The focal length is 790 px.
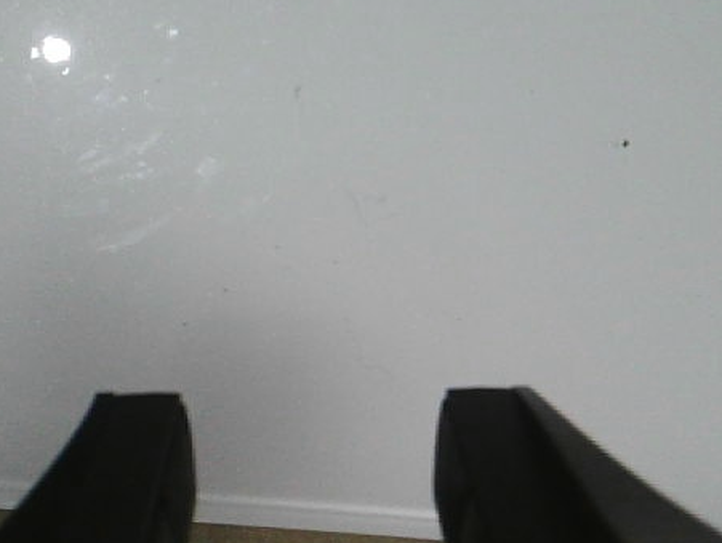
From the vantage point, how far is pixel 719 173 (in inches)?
14.68

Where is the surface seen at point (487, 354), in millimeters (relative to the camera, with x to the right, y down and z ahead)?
(51, 34, 331)

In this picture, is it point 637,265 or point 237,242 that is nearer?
point 237,242

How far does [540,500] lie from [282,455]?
0.225 meters

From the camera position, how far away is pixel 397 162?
349 millimetres

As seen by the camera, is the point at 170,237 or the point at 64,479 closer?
the point at 64,479

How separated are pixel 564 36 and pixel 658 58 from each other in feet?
0.151

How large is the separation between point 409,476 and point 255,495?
60mm

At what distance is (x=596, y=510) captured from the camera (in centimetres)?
8.4

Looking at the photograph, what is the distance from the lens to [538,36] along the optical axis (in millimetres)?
379

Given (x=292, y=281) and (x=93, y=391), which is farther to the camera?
(x=292, y=281)

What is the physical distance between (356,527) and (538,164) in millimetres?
175

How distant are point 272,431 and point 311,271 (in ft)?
0.219

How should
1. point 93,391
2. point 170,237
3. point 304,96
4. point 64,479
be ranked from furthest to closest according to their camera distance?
point 304,96 → point 170,237 → point 93,391 → point 64,479

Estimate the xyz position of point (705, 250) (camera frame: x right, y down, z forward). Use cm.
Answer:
(14.9, -1.0, 36.0)

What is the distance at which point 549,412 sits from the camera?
105 millimetres

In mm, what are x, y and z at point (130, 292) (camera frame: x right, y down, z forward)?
(-93, 9, 314)

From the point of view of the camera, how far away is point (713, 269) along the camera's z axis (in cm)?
35.8

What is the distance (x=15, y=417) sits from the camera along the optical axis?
294mm

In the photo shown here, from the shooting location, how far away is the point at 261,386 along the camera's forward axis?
31.3 cm

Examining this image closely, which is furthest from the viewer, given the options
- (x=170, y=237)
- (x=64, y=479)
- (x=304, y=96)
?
(x=304, y=96)

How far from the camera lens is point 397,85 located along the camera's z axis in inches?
14.18

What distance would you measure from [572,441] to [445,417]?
1.8 centimetres
